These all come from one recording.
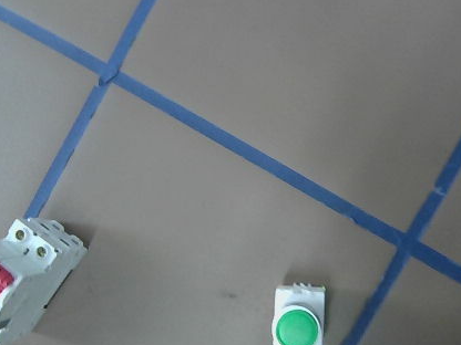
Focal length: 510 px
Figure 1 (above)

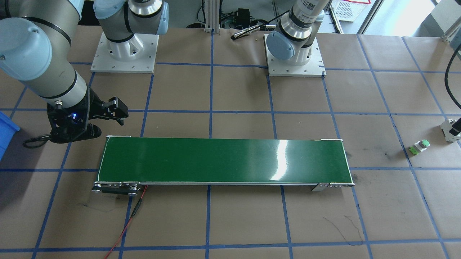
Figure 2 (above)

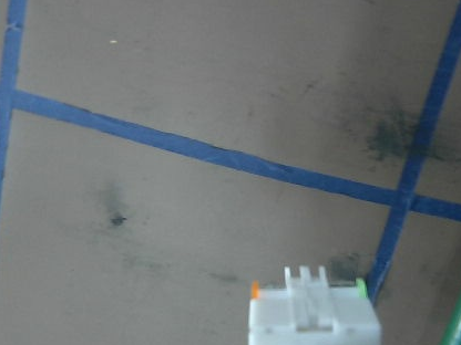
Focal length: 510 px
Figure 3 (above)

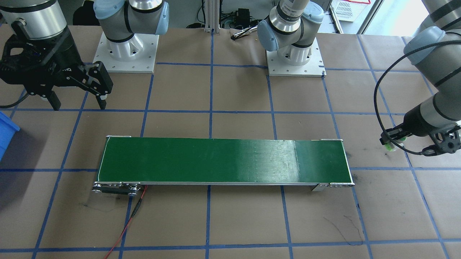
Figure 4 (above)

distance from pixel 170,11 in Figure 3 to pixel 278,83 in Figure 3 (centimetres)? 7.1 cm
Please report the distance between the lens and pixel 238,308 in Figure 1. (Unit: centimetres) 34.6 cm
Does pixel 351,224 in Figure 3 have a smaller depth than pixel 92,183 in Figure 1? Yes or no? yes
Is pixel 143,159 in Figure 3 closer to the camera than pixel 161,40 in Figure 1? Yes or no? yes
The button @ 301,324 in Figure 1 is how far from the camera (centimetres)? 30.5 cm
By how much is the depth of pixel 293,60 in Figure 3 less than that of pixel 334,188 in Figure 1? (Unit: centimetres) 5.1 cm
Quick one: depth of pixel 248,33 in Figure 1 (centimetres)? 35.9 cm
